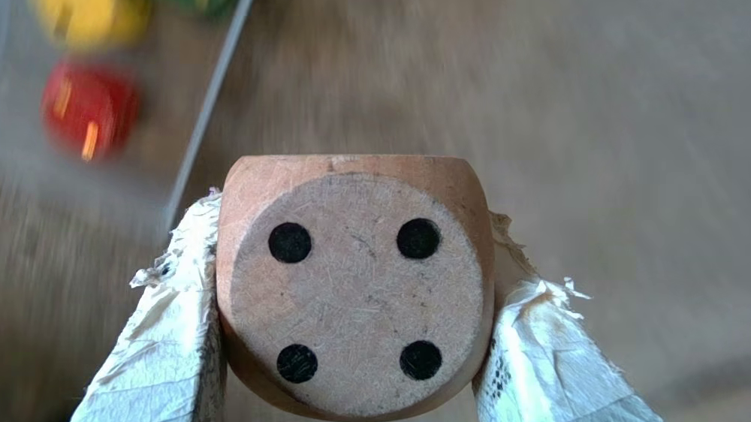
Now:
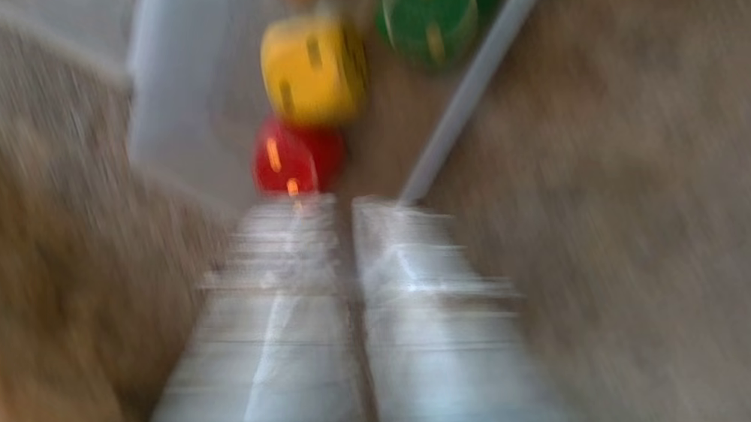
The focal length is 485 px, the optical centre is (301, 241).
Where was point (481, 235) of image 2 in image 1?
hidden
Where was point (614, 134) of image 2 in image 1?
[369, 78]
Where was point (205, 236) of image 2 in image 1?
[7, 204]
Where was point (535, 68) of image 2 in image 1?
[301, 21]
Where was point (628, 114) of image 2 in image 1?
[377, 61]
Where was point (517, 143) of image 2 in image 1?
[295, 88]
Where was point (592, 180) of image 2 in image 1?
[358, 118]
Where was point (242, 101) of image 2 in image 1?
[29, 56]
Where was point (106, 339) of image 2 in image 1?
out of view
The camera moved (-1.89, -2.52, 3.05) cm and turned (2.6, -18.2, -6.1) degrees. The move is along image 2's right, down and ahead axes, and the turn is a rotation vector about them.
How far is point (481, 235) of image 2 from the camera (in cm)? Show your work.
In image 1: hidden, so can't triangulate
Estimated depth ~ 32.1 cm
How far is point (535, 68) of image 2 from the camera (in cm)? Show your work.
In image 1: (301, 21)
Lens distortion: small
Corrected for the turn = (301, 21) rotated by (-2.6, 18.2, 6.1) degrees = (482, 45)
Parallax in x = 482 - 535 = -53 px
Pixels from centre = 482 - 301 = 181 px
Depth = (focal length * move right - pixels from centre * move ahead) / parallax = (485 * (-1.89) - 181 * 3.05) / (-53) = (-916.65 - 552.05) / (-53) = -1468.7 / (-53) = 27.7 cm
